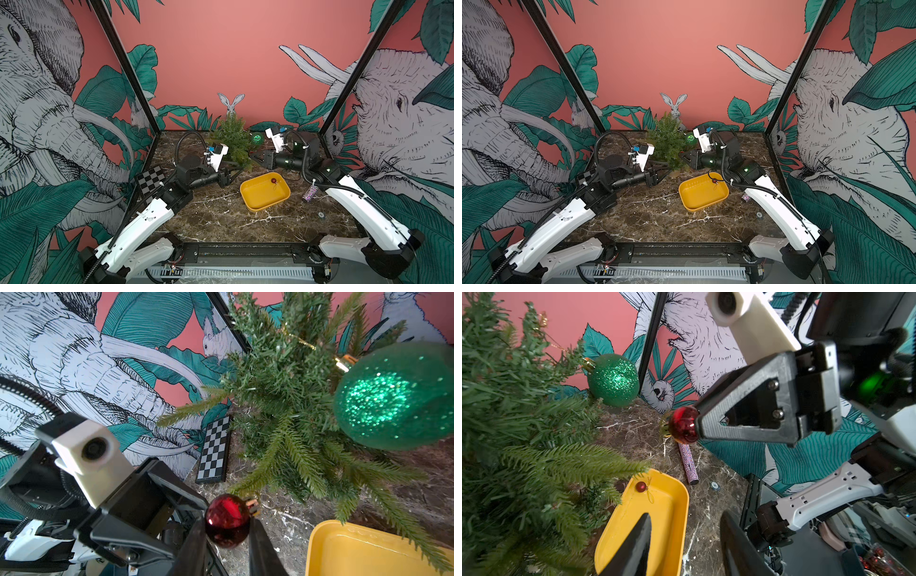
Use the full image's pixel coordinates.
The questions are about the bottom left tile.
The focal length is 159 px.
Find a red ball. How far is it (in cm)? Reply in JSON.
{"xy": [225, 513], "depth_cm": 8.8}
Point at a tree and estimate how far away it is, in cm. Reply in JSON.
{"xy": [289, 403], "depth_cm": 21.2}
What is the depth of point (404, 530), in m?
0.163
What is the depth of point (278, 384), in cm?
16.1
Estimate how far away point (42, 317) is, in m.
0.417
